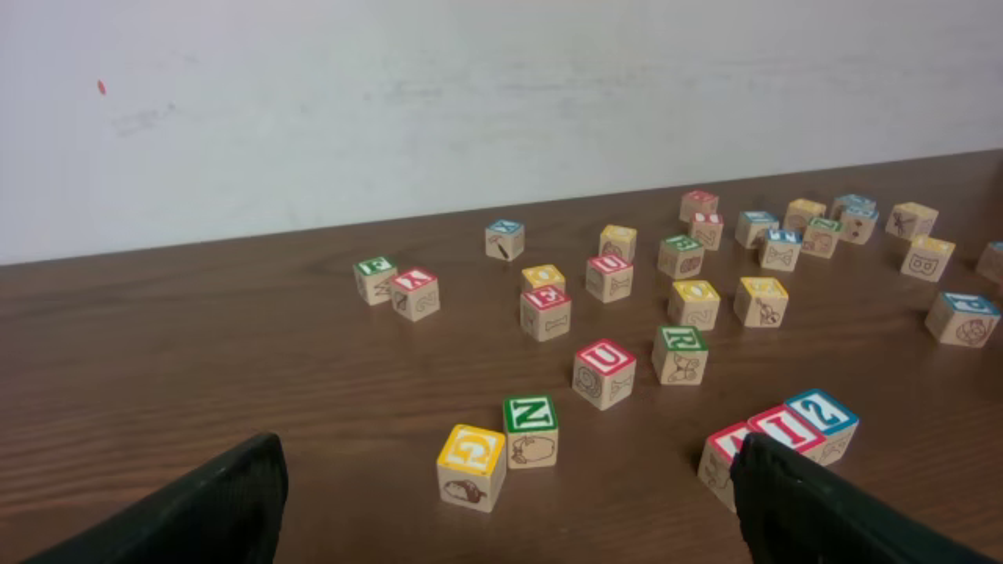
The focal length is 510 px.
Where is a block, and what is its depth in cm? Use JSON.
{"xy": [472, 472], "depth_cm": 25.8}
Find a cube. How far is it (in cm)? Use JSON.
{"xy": [963, 320], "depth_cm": 37.8}
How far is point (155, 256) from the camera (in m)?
0.542
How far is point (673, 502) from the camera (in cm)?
27.7
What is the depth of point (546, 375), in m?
0.367
